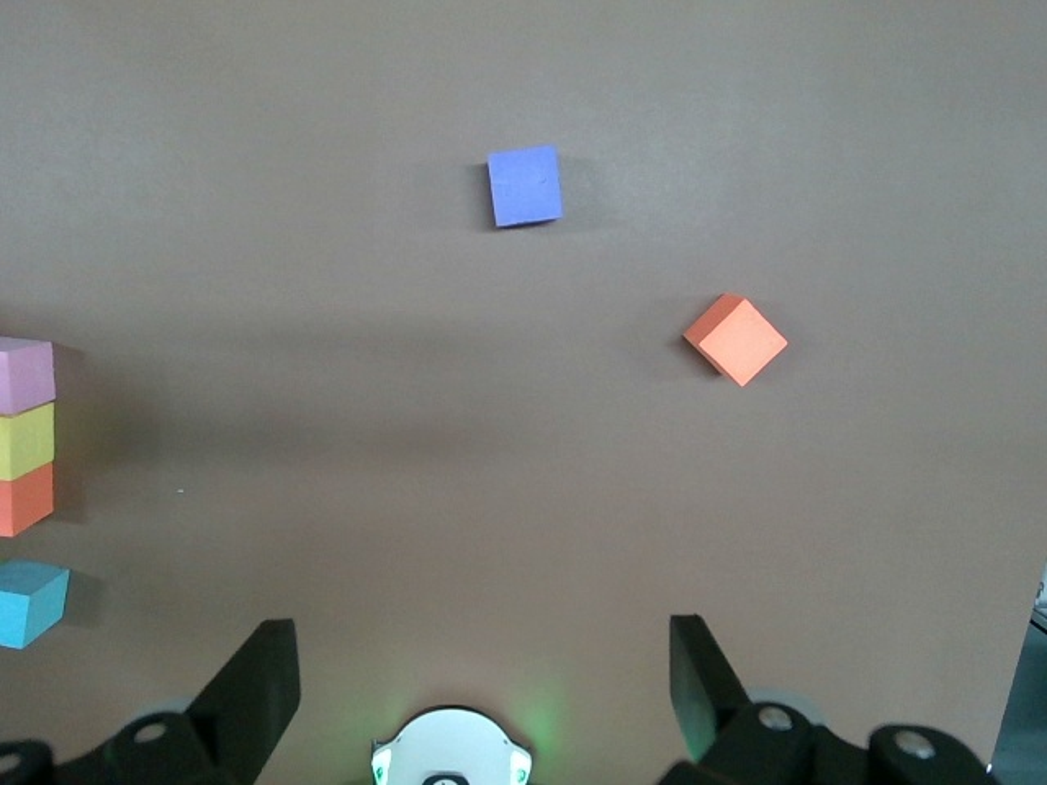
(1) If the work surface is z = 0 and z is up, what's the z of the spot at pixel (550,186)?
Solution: Roughly 61 mm.
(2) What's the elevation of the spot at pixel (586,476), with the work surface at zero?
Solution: Roughly 0 mm.
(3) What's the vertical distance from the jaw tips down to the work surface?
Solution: Roughly 486 mm.
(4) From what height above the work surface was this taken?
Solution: Roughly 631 mm.
